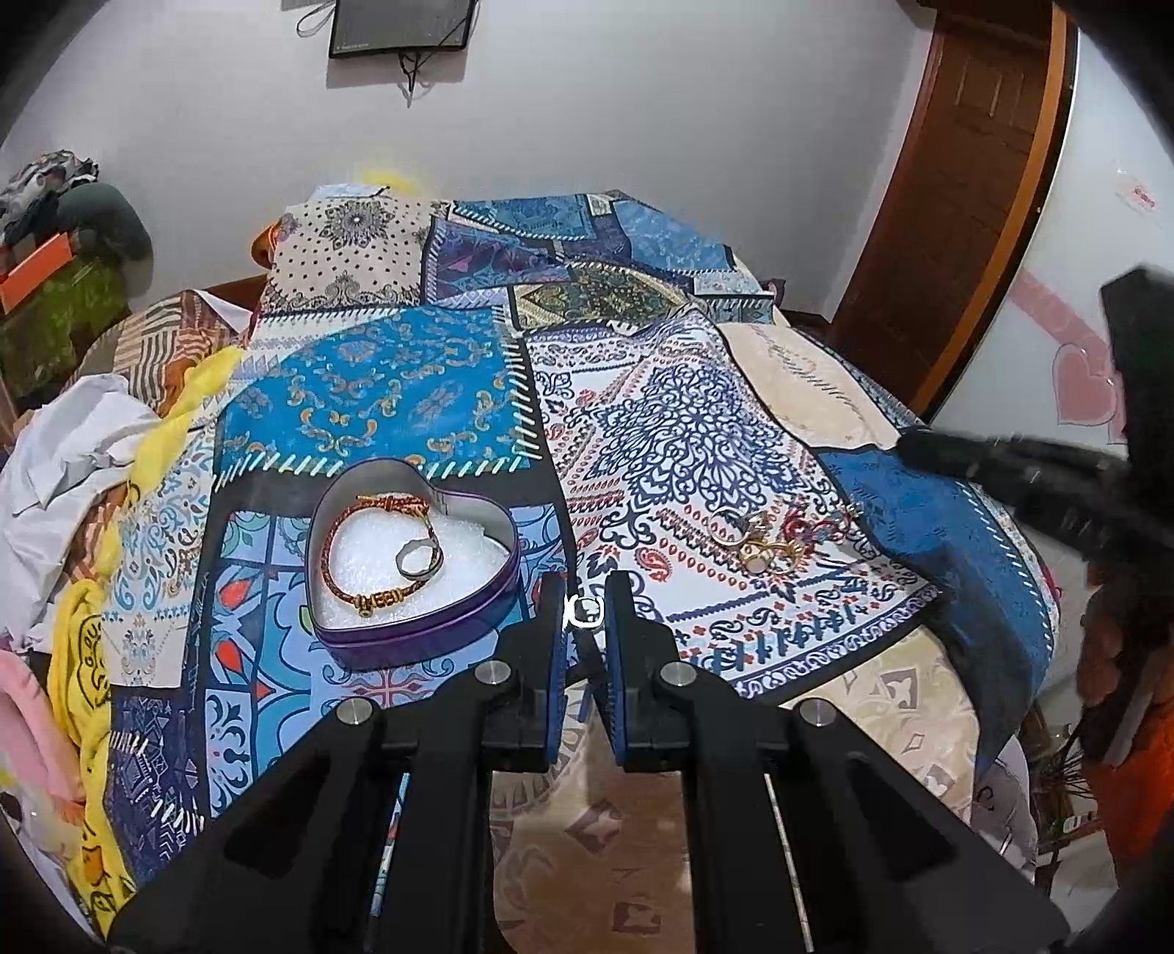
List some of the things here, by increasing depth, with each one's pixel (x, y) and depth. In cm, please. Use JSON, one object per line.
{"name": "purple heart-shaped box", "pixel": [456, 625], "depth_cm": 17.3}
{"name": "gold beaded jewelry", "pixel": [417, 507], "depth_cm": 20.8}

